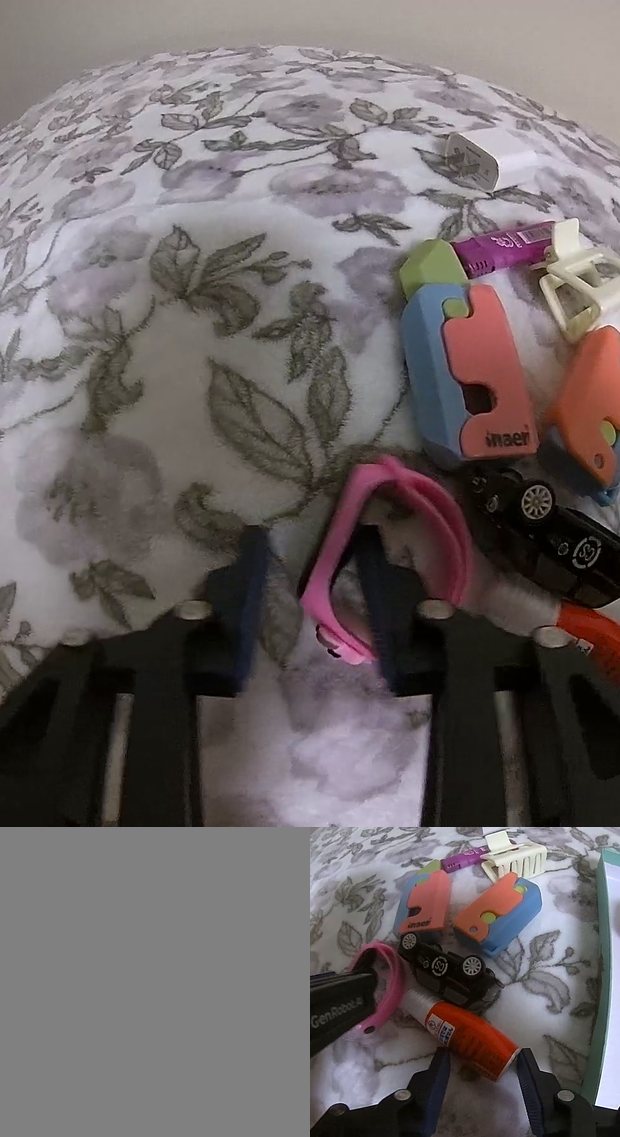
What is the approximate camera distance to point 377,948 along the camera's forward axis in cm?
15.0

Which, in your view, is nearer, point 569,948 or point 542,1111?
point 542,1111

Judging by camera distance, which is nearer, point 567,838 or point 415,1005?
point 415,1005

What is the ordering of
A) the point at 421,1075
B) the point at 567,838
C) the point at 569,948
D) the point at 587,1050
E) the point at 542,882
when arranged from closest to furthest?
the point at 421,1075
the point at 587,1050
the point at 569,948
the point at 542,882
the point at 567,838

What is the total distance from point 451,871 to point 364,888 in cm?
10.2

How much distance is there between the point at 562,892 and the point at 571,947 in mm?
57

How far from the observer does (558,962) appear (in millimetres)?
142

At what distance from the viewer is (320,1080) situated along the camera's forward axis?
5.32 inches

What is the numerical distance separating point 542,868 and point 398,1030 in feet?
0.591

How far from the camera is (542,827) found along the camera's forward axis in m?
0.221

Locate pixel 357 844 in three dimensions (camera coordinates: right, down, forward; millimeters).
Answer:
(-186, -234, 293)

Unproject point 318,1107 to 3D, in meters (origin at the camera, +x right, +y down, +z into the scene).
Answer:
(-0.118, 0.095, 0.126)

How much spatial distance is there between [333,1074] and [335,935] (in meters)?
0.134

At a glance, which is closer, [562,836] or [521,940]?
[521,940]

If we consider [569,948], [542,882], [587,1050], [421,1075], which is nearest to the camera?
[421,1075]

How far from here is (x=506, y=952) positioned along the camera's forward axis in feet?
0.499

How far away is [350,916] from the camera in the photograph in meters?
0.203

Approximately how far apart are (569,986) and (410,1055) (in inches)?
4.42

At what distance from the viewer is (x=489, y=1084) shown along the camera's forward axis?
0.388ft

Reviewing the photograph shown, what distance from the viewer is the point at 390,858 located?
0.779 feet

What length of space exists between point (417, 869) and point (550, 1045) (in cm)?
21.1

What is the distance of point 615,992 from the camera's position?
12.3 centimetres

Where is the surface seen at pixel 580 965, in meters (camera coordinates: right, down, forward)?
(0.079, -0.012, 0.138)
